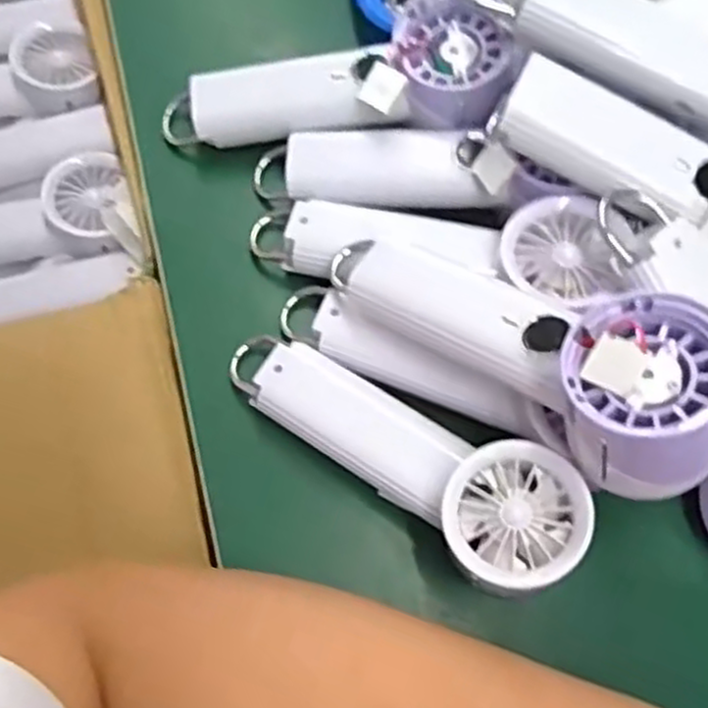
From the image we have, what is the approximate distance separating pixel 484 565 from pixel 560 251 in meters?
0.16

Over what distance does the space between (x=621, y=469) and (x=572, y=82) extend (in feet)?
0.58

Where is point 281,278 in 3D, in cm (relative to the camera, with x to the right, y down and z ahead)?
(-4.0, -4.0, 43.6)

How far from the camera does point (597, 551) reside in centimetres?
39.0

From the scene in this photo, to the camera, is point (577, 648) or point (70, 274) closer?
point (577, 648)

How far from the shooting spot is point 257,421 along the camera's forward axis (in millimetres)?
398

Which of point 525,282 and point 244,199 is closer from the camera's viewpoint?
point 525,282

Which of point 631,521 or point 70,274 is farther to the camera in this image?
point 70,274

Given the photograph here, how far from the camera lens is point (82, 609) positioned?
29.7 centimetres

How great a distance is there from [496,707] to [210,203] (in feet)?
1.02

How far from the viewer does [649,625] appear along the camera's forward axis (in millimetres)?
383

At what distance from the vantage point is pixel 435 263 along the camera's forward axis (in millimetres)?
378

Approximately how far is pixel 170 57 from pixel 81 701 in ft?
1.27

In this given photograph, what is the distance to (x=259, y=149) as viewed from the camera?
1.514 feet

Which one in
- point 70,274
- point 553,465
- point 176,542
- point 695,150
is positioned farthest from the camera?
point 70,274

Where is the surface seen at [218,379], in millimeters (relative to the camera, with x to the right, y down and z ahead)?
(-72, 15, 409)

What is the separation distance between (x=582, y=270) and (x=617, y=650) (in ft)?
0.62

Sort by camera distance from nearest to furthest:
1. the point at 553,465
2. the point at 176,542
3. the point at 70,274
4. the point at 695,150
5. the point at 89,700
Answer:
1. the point at 89,700
2. the point at 553,465
3. the point at 695,150
4. the point at 176,542
5. the point at 70,274

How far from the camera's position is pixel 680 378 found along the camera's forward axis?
296mm

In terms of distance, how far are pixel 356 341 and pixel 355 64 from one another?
158 mm

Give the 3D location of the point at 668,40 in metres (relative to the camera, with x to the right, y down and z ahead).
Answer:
(0.161, -0.158, 0.425)

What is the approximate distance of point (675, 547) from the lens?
1.292 feet

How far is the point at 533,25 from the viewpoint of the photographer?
1.329 feet
